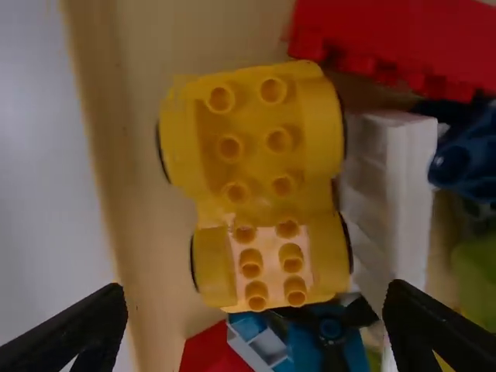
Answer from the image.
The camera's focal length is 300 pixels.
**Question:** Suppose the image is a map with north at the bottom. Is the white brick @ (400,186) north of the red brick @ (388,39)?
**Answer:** Yes

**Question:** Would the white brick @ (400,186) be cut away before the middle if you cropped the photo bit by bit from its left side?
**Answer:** No

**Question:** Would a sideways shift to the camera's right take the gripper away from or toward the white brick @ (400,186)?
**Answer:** Toward

